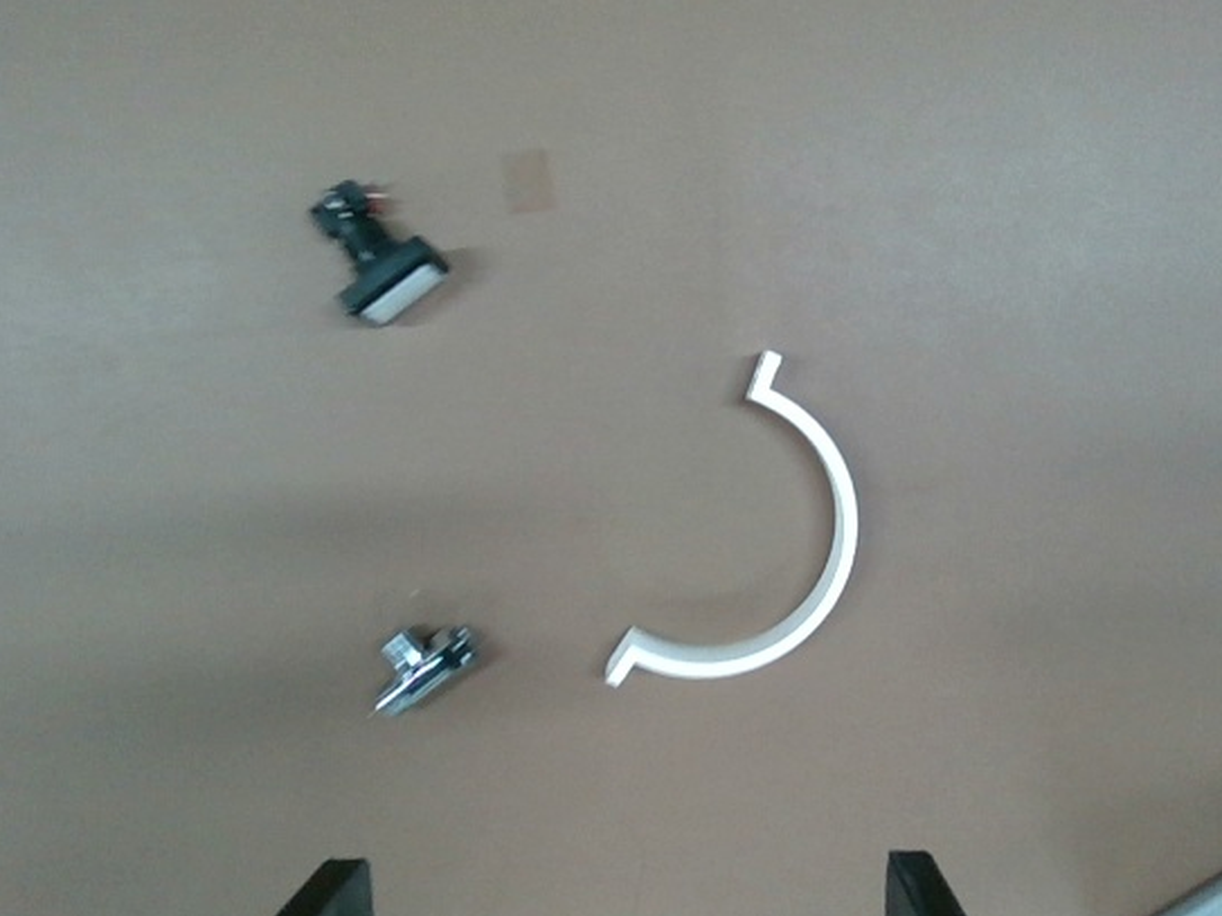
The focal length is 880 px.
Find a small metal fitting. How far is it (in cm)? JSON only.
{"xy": [424, 665], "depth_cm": 46.5}
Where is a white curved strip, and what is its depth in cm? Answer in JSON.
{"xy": [653, 653], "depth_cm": 47.0}
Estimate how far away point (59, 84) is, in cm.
41.2
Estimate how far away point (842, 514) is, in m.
0.46
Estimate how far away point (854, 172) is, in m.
0.44
